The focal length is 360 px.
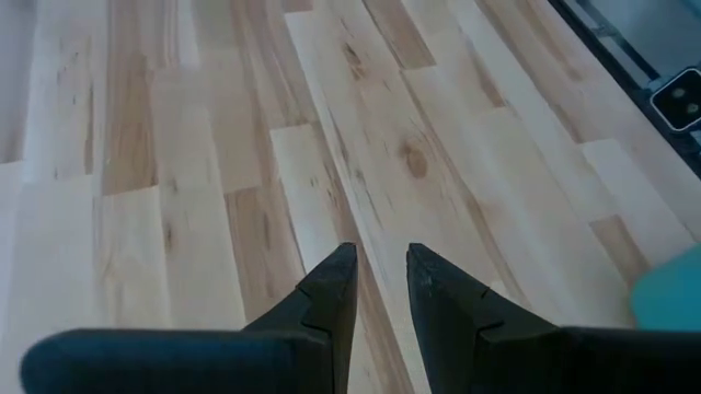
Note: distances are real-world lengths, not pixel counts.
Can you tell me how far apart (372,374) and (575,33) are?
424 millimetres

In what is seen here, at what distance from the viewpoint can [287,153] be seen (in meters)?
0.285

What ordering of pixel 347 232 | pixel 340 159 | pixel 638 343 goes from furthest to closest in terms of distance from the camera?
1. pixel 340 159
2. pixel 347 232
3. pixel 638 343

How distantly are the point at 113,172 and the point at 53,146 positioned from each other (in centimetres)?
5.3

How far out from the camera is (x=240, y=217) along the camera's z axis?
25.6cm

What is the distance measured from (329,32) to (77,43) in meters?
0.229

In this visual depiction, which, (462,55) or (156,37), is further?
(462,55)

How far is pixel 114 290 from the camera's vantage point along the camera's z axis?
8.83 inches

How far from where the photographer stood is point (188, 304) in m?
0.225

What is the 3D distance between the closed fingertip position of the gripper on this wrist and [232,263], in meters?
0.162

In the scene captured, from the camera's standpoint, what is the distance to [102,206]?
9.78 inches

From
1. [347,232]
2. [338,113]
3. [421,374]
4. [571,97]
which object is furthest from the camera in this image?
[571,97]

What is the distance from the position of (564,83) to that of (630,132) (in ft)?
0.254

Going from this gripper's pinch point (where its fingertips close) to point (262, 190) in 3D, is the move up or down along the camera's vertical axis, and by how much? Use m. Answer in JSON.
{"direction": "up", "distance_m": 0.026}

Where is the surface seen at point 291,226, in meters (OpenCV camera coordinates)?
(-0.044, 0.019, 0.257)

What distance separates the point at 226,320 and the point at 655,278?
0.282m

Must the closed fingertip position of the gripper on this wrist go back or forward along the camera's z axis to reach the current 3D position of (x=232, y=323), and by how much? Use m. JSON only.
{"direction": "forward", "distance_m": 0.113}

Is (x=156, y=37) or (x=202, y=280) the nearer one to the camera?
(x=202, y=280)

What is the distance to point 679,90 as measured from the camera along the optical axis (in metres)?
0.316

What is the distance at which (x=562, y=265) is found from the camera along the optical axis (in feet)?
0.872

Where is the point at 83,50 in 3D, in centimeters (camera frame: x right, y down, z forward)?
(-23.9, -13.3, 31.2)

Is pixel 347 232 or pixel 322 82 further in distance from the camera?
pixel 322 82

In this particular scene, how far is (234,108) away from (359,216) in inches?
5.59

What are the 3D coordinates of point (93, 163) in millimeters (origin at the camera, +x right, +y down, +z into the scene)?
(-194, -27, 263)

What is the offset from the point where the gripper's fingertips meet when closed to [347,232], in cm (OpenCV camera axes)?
(-1.4, 0.5, 15.0)

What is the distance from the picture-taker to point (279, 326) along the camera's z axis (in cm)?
6.0

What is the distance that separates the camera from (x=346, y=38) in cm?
35.6
